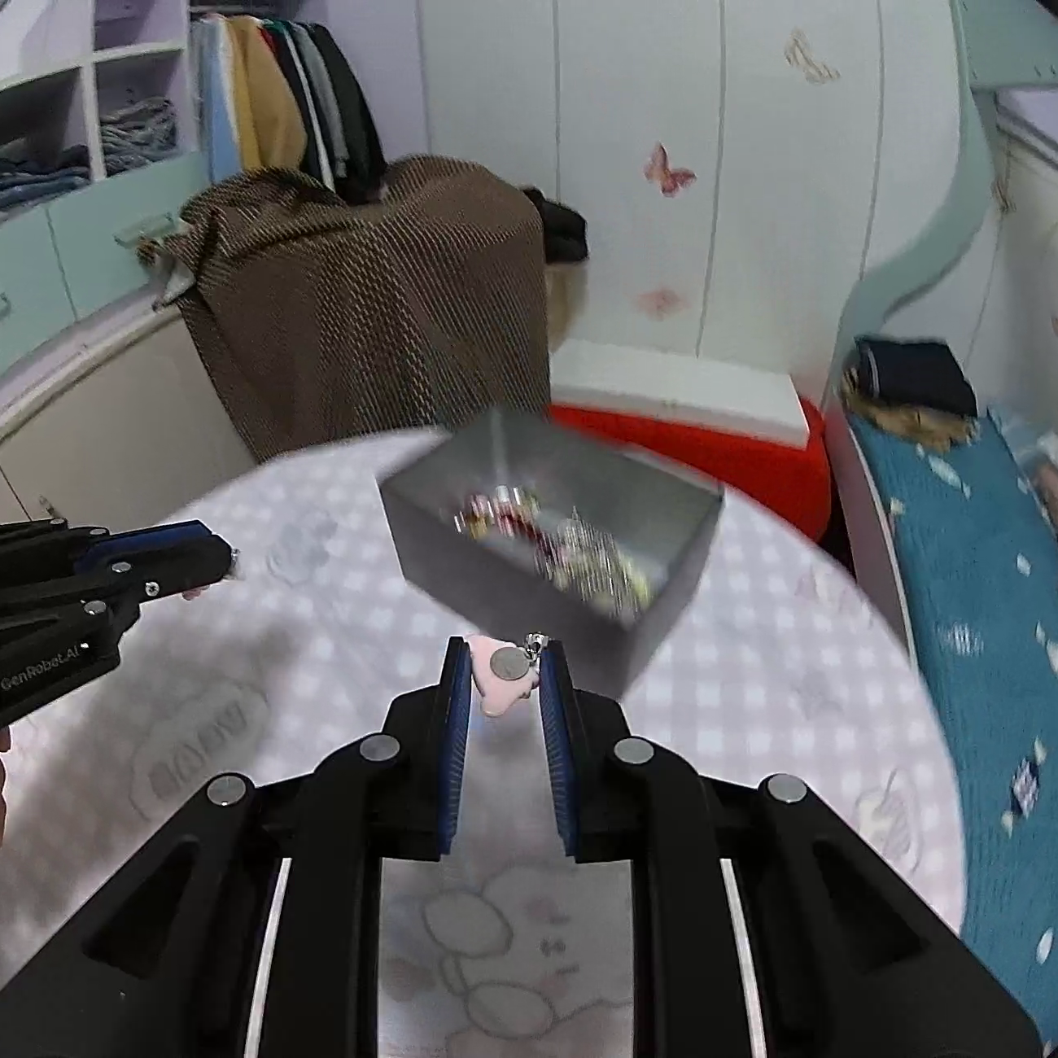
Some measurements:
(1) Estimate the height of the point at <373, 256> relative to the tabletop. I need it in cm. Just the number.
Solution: 9
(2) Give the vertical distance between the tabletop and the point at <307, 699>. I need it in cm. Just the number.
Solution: 0
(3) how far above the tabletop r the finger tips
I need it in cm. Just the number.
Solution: 9
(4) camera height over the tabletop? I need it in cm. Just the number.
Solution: 21
